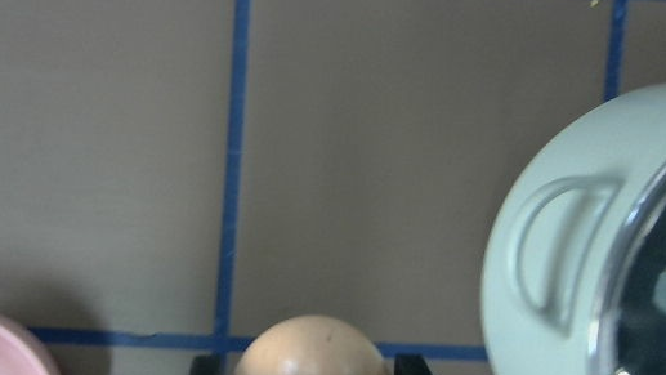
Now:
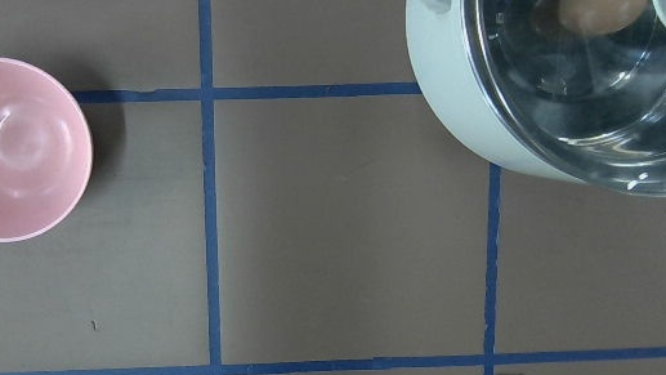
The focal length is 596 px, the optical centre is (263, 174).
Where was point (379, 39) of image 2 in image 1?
[443, 292]
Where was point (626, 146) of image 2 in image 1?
out of view
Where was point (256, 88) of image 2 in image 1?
hidden
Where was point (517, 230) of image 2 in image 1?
out of view
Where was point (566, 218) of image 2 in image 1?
out of view
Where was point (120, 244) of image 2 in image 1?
out of view
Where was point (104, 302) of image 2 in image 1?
out of view
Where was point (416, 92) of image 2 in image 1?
[486, 361]
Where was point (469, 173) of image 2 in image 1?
out of view
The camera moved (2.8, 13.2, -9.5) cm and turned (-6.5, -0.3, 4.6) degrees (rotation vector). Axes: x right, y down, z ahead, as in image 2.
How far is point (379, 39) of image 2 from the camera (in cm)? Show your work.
Same point in image 1: (443, 292)
Lens distortion: small
Without the rotation = (443, 292) rotated by (6.5, 0.3, -4.6) degrees = (450, 209)
Parallax in y = 209 - 39 = 170 px
Pixels from centre = 209 - 174 = 35 px
Depth = (focal length * move down - pixels from centre * move ahead) / parallax = (596 * 13.2 - 35 * (-9.5)) / 170 = (7867.2 - (-332.5)) / 170 = 8199.7 / 170 = 48.2 cm
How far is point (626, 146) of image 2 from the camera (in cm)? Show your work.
Same point in image 1: out of view, so can't triangulate
Estimated depth: about 41.7 cm
